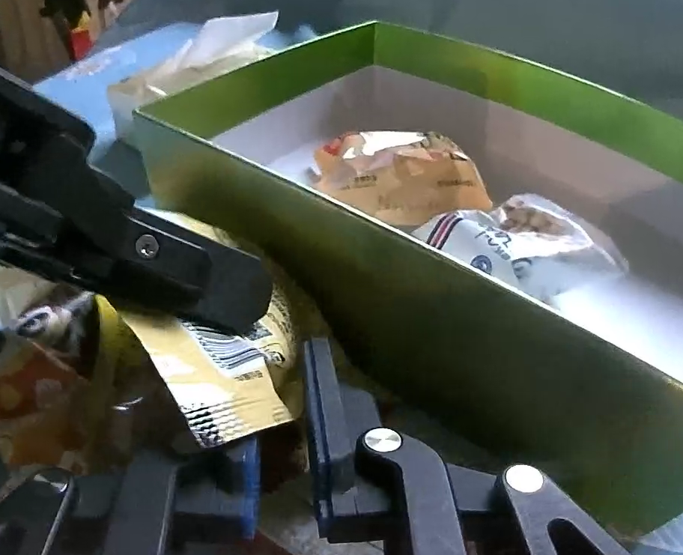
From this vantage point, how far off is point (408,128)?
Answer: ~12.7 in.
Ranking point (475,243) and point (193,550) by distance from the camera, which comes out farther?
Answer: Point (475,243).
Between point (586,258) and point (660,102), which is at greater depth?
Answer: Point (660,102).
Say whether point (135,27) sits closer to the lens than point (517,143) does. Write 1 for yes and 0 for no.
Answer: 0
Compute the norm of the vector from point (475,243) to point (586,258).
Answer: ~2.0 in.
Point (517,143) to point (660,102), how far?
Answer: ~8.4 in.
